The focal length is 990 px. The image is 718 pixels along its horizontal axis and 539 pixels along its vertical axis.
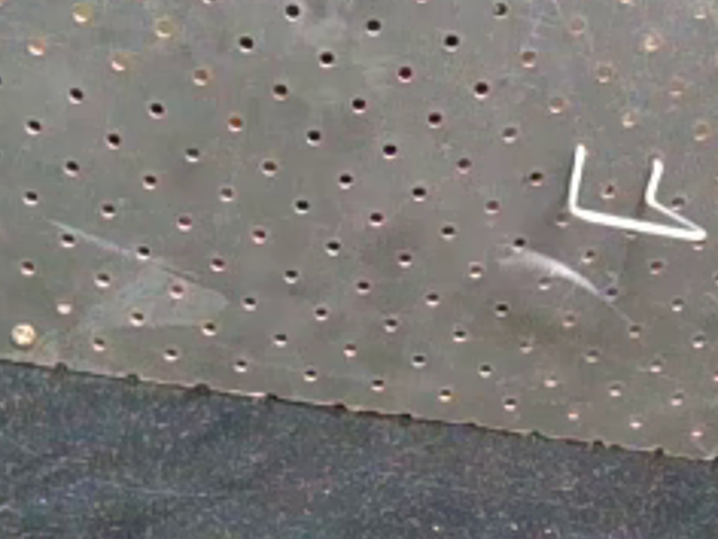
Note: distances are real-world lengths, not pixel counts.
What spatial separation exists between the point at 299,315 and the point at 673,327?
0.461ft

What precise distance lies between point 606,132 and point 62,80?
0.596ft

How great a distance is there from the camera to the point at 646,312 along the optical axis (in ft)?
1.19

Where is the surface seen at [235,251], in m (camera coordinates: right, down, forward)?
(-0.043, -0.006, 0.354)

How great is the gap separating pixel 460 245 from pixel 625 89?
0.254 feet

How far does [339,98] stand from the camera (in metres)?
0.33

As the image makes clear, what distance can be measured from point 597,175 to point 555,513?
0.12m

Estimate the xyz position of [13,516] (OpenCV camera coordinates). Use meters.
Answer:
(-0.106, 0.076, 0.306)

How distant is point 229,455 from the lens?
346 mm

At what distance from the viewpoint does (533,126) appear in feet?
1.10

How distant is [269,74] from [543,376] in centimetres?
15.2

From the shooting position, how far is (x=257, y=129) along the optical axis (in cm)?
33.6

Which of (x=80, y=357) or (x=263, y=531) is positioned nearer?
(x=263, y=531)

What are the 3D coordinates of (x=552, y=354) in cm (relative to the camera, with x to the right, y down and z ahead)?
(7.4, 3.3, 37.1)

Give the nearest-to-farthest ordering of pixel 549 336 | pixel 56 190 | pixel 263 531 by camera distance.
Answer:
pixel 263 531, pixel 56 190, pixel 549 336

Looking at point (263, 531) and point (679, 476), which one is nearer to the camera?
point (263, 531)

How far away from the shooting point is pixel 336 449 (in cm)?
35.9

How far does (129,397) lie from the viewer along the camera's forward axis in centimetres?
36.4

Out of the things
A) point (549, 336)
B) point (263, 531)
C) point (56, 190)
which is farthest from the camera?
point (549, 336)

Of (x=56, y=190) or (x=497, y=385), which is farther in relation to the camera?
(x=497, y=385)

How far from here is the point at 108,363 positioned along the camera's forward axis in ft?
1.22

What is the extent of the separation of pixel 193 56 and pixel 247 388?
0.412 ft

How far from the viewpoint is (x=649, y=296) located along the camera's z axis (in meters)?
0.36
